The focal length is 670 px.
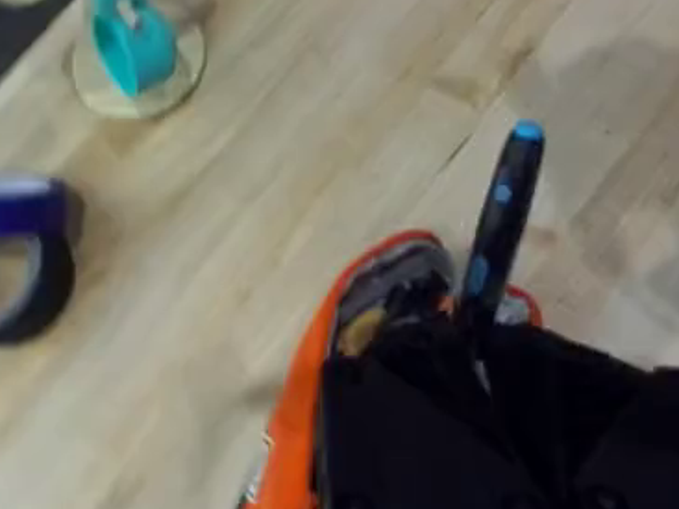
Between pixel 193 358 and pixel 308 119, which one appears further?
pixel 308 119

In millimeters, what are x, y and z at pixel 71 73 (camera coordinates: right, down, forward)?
(-205, -138, 510)

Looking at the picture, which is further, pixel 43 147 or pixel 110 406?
pixel 43 147

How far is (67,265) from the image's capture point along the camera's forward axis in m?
0.458

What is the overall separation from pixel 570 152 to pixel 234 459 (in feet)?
1.001

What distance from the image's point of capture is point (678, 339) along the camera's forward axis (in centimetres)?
43.1

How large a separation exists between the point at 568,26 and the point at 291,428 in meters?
0.350

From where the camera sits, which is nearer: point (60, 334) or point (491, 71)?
point (60, 334)

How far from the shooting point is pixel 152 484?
0.426m

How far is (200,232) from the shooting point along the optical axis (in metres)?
0.471

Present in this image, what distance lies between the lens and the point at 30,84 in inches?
20.12

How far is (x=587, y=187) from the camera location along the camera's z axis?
0.463m

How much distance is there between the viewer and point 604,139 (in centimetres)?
47.2

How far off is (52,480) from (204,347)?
0.132 m

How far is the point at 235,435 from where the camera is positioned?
43.1 centimetres

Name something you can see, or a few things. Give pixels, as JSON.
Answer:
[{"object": "pen", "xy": [502, 221]}]

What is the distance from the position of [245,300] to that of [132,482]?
0.456ft

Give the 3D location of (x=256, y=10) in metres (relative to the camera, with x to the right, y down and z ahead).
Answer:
(-0.064, -0.185, 0.517)
